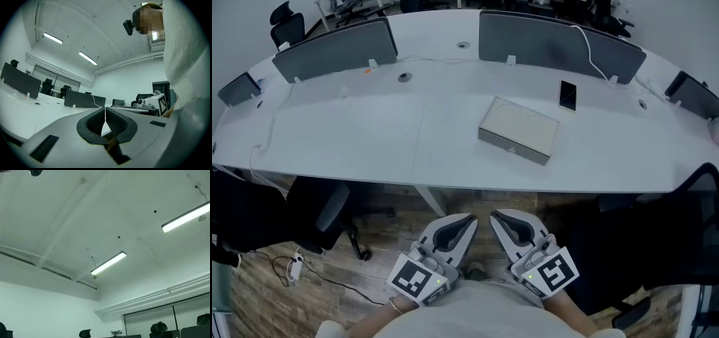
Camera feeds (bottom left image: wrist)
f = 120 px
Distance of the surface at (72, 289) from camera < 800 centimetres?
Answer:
Yes.
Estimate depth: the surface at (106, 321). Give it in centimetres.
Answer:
430.5
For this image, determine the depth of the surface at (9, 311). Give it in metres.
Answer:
2.259
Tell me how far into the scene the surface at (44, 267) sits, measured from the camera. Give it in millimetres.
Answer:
3903
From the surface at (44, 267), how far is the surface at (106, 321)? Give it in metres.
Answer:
3.154
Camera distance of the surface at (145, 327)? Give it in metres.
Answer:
3.504
